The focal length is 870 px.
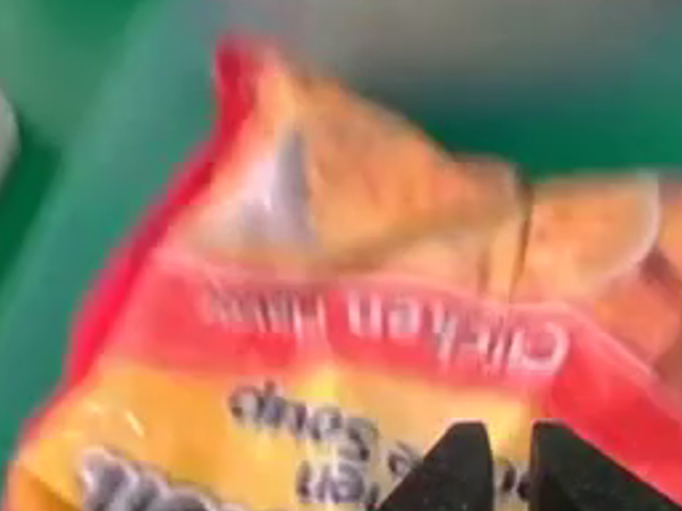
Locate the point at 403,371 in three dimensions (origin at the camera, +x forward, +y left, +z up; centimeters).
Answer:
(14.7, -1.1, -2.0)

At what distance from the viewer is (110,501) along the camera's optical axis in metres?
0.137

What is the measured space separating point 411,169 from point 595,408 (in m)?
0.060

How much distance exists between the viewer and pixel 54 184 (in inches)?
10.30

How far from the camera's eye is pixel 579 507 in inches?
3.04

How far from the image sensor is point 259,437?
5.62 inches

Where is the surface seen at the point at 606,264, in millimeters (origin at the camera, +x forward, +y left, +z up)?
(154, -49, -2)

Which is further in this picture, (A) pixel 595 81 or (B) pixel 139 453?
(A) pixel 595 81

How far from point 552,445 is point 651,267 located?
7.0 cm

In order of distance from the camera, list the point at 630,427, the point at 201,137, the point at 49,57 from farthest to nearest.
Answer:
the point at 49,57
the point at 201,137
the point at 630,427

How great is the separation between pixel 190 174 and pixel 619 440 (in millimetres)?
95

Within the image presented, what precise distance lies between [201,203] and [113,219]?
0.019 m

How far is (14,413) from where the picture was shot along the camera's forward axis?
6.06 inches

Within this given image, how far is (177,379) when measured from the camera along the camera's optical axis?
0.488 ft

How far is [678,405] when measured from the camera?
13.7cm

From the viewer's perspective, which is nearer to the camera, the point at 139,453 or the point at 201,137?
the point at 139,453

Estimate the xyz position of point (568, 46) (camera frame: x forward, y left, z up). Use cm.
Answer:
(18.1, -4.8, 4.4)

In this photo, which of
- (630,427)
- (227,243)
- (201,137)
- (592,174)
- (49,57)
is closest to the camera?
(630,427)

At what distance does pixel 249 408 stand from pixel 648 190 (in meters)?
0.088

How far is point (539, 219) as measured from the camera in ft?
0.535

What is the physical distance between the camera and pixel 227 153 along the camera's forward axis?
0.174m

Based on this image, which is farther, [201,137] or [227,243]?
[201,137]

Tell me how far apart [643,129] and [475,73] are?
0.044 metres
